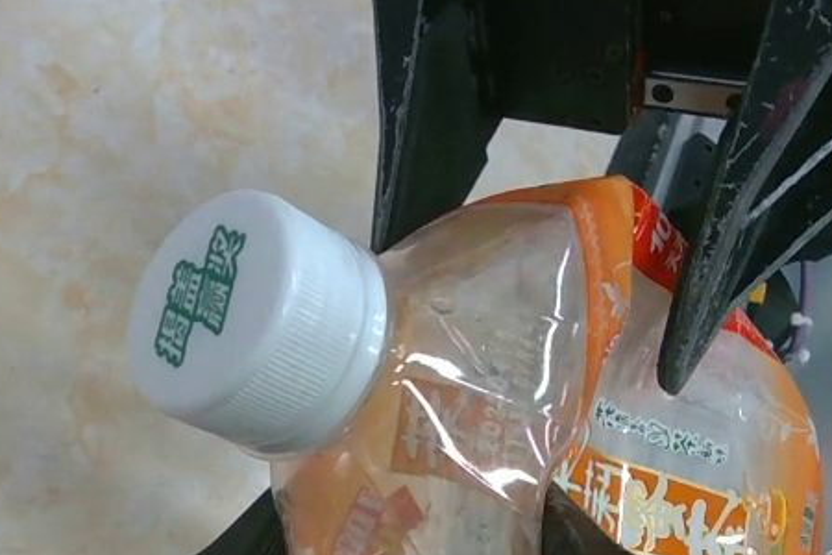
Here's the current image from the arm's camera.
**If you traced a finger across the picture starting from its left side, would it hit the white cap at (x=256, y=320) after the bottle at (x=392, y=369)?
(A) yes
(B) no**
(B)

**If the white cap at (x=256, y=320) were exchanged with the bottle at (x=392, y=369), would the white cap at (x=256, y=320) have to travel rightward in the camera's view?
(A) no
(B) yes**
(B)

